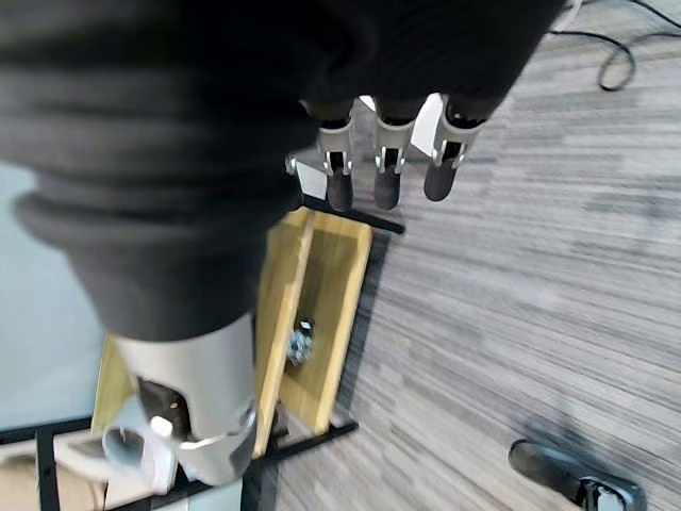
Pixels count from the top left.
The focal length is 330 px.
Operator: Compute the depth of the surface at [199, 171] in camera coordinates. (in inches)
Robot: About 1.9 in.
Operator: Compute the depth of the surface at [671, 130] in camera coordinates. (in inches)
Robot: About 19.7 in.
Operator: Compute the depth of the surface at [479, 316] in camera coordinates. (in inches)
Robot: About 27.1 in.
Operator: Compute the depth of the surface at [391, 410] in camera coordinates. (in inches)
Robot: About 32.3 in.
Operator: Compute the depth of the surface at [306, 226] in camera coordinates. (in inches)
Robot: About 26.3 in.
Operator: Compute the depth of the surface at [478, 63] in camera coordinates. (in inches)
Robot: About 2.6 in.
